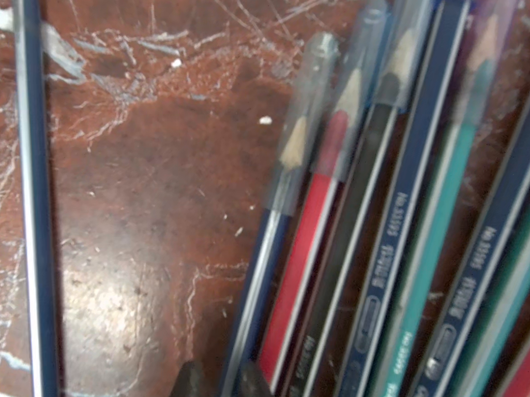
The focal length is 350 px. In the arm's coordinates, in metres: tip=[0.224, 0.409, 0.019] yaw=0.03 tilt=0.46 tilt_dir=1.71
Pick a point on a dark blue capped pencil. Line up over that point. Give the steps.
Dark blue capped pencil: pixel (262, 273)
Where the gripper would land: (221, 365)
Gap right in the image: about 0.011 m
Gap up in the image: about 0.027 m
Image right, in the arm's axes = (cos(yaw), sin(yaw)) = (cos(0.03), sin(0.03)) = (1.000, 0.030)
Image up, in the arm's axes = (-sin(yaw), cos(yaw)) = (-0.030, 1.000)
Move = gap right * image right + gap up * image up = 0.011 * (1.000, 0.030) + 0.027 * (-0.030, 1.000) = (0.010, 0.027) m
Goal = tip + move = (0.224, 0.409) + (0.010, 0.027) = (0.234, 0.436) m
Length of the move = sqrt(0.010^2 + 0.027^2) = 0.029 m
Lined up to begin with (within 0.02 m)? 0.029 >= 0.02, so no
